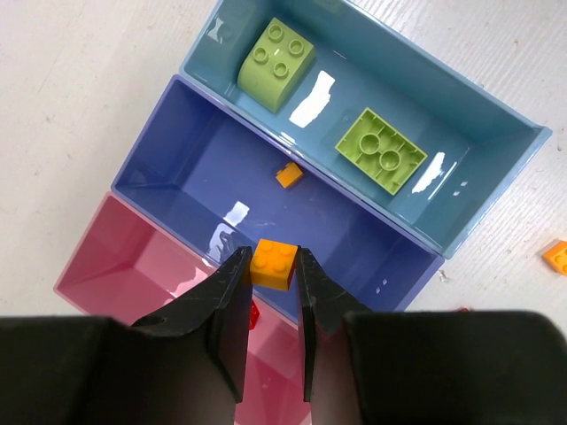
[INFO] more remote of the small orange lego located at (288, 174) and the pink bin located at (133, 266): the pink bin
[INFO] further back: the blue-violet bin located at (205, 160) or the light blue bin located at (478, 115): the blue-violet bin
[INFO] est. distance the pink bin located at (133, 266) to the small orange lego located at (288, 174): 0.14 m
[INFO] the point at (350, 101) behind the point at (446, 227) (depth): 0.05 m
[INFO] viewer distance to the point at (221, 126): 0.25 m
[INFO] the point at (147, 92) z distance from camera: 0.26 m
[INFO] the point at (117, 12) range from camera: 0.25 m
